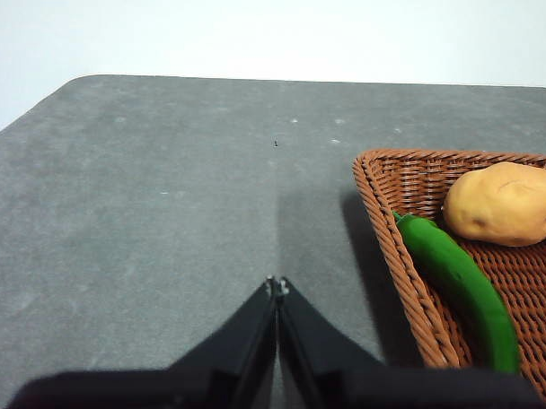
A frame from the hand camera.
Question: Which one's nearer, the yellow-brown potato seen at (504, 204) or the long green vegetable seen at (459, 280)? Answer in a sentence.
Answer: In the depth comparison of the yellow-brown potato seen at (504, 204) and the long green vegetable seen at (459, 280), the closer one is the long green vegetable.

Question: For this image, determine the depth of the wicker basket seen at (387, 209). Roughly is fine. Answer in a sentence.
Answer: From the lens, the wicker basket seen at (387, 209) is about 11 inches away.

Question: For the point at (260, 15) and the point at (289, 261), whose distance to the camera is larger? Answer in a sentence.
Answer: Of the pair the point at (260, 15) and the point at (289, 261), the one farther out is the point at (260, 15).

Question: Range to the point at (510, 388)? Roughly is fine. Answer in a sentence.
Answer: The point at (510, 388) lies at roughly 2 inches from the camera.

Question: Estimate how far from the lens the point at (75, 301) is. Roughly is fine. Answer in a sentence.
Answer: The distance between the lens and the point at (75, 301) is 11 inches.

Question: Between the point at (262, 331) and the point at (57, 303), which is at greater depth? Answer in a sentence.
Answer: Between the point at (57, 303) and the point at (262, 331), the one that lies farther from the camera is the point at (57, 303).

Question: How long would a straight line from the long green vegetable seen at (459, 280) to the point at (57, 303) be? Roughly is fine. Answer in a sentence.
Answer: Taking depth into account, the long green vegetable seen at (459, 280) and the point at (57, 303) are 10 inches apart.

